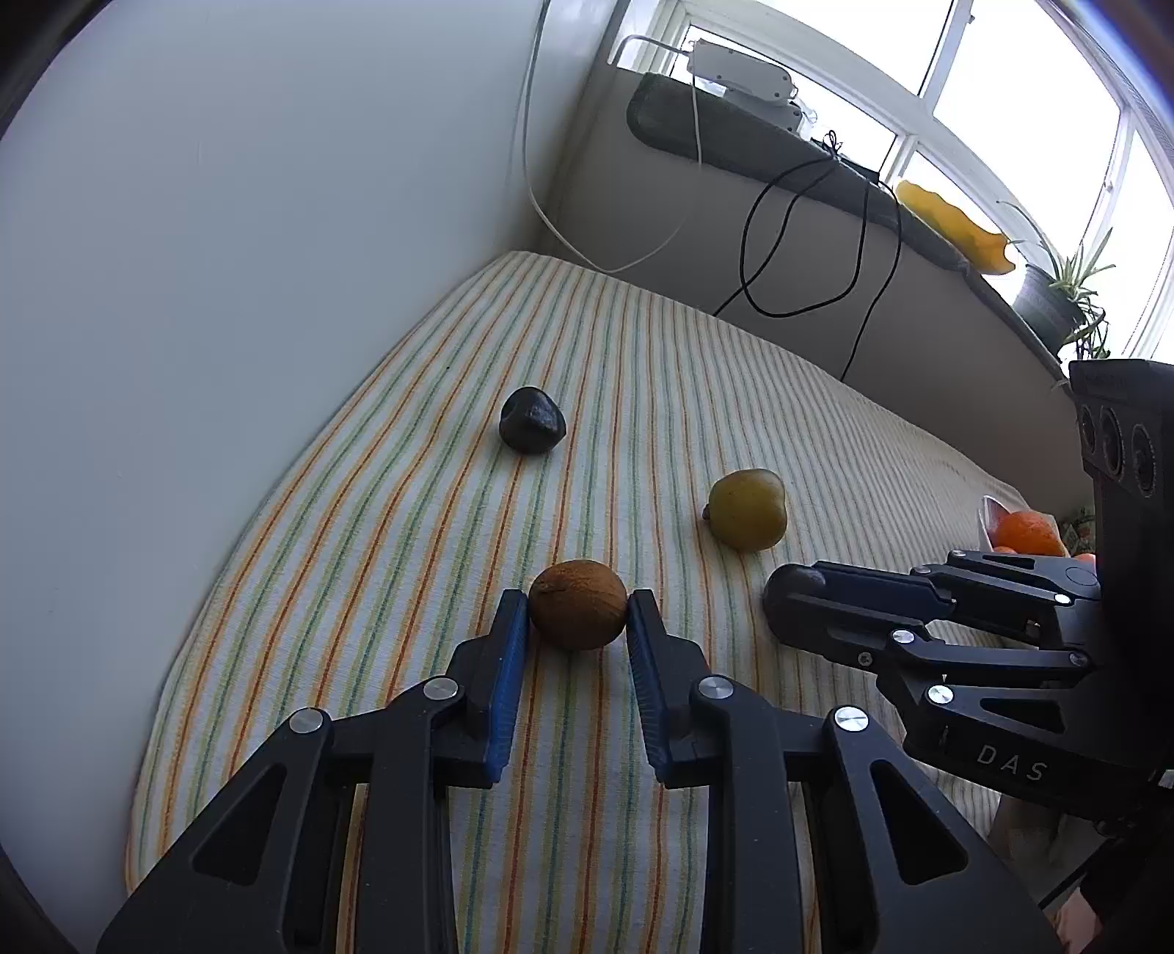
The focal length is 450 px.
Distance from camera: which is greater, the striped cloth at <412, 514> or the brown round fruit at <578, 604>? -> striped cloth
